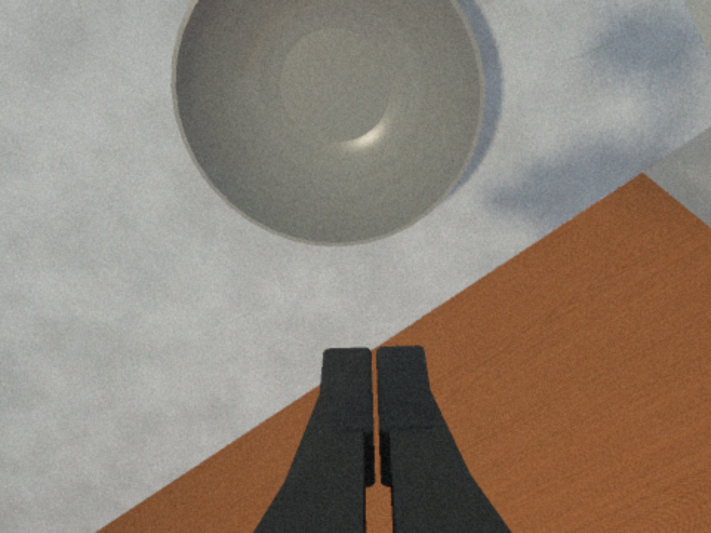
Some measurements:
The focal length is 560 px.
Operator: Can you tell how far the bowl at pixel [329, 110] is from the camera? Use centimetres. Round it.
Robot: The camera is 40 centimetres from the bowl at pixel [329, 110].
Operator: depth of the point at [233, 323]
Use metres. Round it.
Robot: 0.50 metres.
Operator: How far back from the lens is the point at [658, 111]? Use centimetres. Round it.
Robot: The depth is 39 centimetres.
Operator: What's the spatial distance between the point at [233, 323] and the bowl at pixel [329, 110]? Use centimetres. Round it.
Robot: 21 centimetres
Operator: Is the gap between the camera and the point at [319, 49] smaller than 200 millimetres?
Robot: no
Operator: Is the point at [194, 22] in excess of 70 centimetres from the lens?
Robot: no
